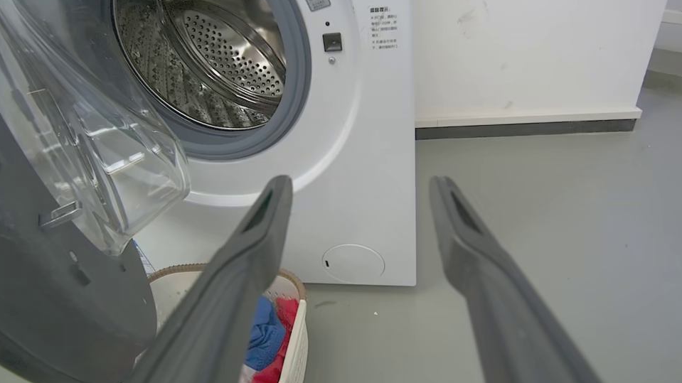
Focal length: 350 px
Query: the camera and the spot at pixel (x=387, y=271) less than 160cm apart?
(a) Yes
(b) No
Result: a
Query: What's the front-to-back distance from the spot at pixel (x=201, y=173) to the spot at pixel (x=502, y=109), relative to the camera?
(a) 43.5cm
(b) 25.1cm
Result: a
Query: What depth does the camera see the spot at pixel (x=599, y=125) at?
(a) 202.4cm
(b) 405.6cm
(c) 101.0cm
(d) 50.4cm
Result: c
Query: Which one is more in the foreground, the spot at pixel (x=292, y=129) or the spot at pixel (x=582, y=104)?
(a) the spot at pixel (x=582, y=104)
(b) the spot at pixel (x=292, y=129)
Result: b
